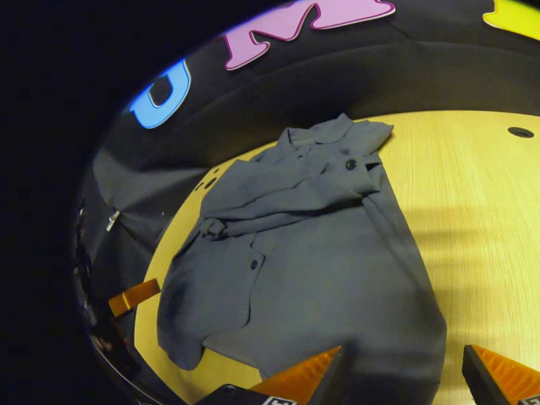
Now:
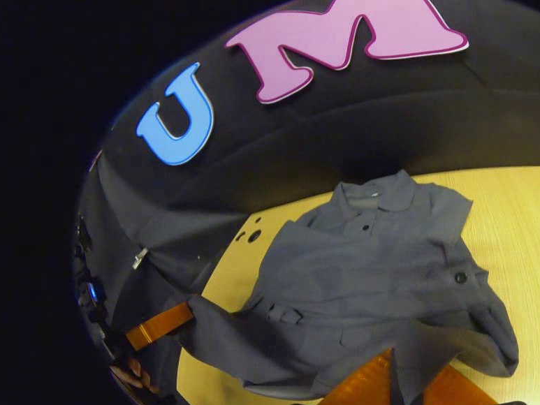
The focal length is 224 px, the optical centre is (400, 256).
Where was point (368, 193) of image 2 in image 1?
[310, 134]
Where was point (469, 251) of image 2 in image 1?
[383, 166]
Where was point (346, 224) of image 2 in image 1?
[285, 157]
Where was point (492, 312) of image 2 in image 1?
[385, 205]
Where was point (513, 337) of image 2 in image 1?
[406, 228]
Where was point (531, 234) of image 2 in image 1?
[447, 154]
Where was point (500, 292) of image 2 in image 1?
[401, 194]
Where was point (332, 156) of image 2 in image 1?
[280, 106]
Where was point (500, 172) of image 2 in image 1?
[434, 115]
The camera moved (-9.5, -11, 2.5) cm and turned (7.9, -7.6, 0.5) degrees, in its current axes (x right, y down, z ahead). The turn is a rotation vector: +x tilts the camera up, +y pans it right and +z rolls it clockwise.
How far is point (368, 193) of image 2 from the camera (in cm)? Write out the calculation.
Same point in image 1: (310, 134)
Lens distortion: too large to triangulate
Depth ≈ 51.6 cm
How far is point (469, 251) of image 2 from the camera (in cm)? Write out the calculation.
Same point in image 1: (383, 166)
Lens distortion: too large to triangulate
Depth ≈ 33.9 cm
